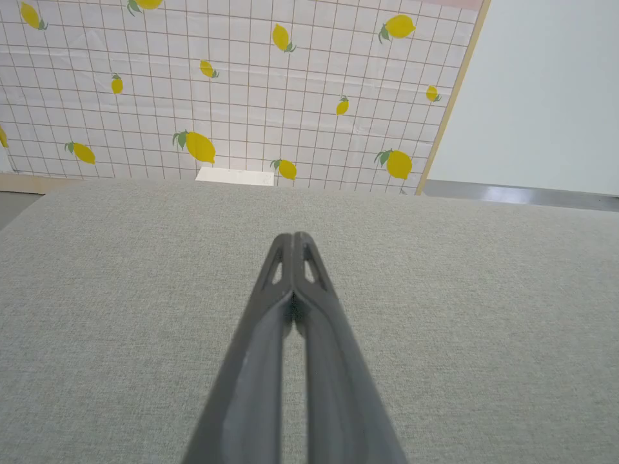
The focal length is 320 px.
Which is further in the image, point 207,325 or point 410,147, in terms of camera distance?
point 410,147

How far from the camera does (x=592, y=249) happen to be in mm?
396

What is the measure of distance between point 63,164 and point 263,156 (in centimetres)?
60.7

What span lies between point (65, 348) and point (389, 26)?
86.9 cm

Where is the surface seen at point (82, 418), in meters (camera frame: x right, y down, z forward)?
(-0.133, 0.110, 0.171)

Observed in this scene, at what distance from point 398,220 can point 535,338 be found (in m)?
0.175

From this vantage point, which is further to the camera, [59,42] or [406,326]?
[59,42]

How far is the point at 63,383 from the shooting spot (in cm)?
18.4

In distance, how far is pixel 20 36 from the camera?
0.652 meters

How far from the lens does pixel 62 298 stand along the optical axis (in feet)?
0.765

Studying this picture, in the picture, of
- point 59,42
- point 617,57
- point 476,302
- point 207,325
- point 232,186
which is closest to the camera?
point 207,325

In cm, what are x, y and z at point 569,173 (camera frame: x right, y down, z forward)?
(99.5, -22.8, 125.2)

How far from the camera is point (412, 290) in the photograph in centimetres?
28.8

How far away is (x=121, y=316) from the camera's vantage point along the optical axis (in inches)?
8.94

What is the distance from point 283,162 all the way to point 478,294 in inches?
28.39

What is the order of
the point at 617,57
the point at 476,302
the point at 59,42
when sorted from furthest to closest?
the point at 617,57, the point at 59,42, the point at 476,302

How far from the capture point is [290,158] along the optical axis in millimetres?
920

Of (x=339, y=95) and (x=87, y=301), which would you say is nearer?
(x=87, y=301)

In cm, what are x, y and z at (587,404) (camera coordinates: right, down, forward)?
(19.2, 11.9, 22.6)

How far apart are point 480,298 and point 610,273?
18.7 centimetres

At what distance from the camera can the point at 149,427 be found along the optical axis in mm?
175

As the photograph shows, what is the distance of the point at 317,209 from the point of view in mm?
389

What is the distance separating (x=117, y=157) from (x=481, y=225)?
0.931m
